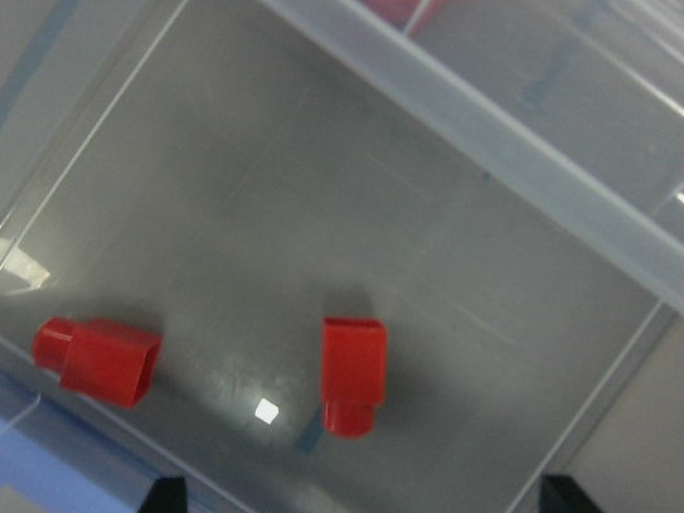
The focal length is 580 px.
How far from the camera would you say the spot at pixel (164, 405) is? 30.8 cm, roughly.
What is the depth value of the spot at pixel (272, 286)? The camera is 31.2 cm from the spot at pixel (272, 286).
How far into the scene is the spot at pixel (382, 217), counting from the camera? Somewhere near 31.4 cm.
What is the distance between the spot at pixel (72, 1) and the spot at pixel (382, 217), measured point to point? 19.6 cm or so.
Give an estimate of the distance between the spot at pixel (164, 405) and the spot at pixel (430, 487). About 15.3 cm, straight-line.
